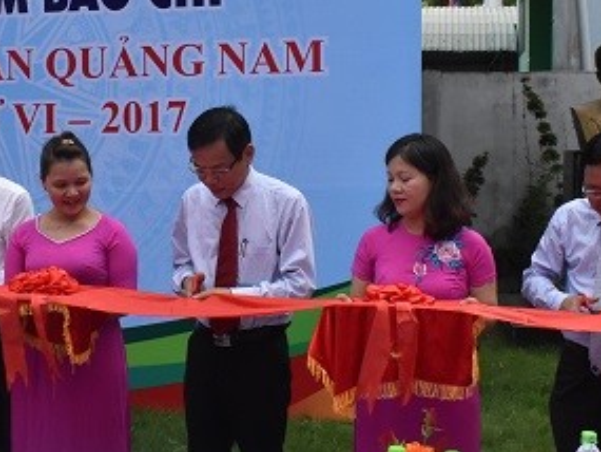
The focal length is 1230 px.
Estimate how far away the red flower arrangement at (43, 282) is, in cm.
384.2
